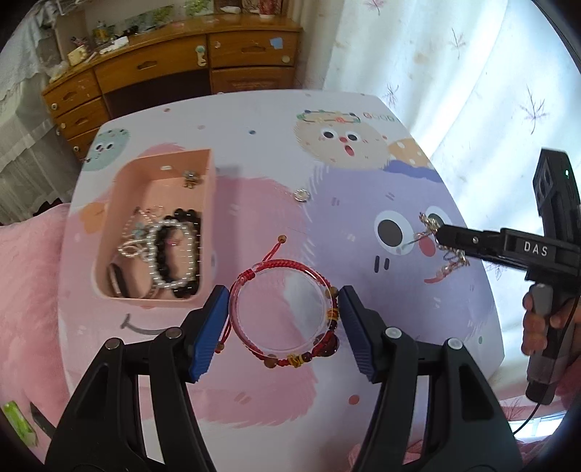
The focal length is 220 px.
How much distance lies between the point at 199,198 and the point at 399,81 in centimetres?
47.3

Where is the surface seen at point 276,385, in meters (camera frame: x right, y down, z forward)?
(-0.008, 0.156, 0.182)

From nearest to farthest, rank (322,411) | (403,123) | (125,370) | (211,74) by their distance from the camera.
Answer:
(125,370), (322,411), (403,123), (211,74)

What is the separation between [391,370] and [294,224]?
22.0cm

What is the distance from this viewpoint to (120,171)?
218 millimetres

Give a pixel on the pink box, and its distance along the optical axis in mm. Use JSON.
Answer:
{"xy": [160, 232], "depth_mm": 225}

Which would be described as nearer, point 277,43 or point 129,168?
point 129,168

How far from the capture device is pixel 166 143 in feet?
1.015

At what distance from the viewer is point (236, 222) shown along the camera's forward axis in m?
0.259

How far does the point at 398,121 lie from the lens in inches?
16.48

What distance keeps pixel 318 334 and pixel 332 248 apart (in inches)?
6.24

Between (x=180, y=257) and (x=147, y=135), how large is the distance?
249 mm

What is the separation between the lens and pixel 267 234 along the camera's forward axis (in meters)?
0.256

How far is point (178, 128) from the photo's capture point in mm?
328

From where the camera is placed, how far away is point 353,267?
0.249m

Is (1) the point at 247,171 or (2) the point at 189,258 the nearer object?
(2) the point at 189,258

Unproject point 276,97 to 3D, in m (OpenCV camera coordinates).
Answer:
(-0.017, -0.263, 0.395)

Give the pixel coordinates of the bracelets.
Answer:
(287,309)

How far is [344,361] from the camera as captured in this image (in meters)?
0.198
